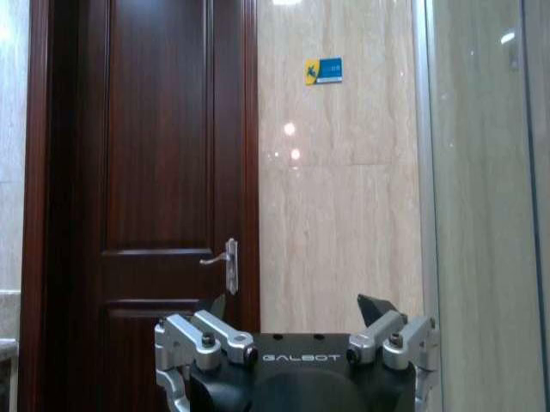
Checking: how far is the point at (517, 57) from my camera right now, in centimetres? approximately 50.7 cm
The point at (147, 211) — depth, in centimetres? approximately 106.3 cm
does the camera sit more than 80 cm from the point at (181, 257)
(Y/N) Y
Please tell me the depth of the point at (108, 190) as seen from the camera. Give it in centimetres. approximately 108.3 cm
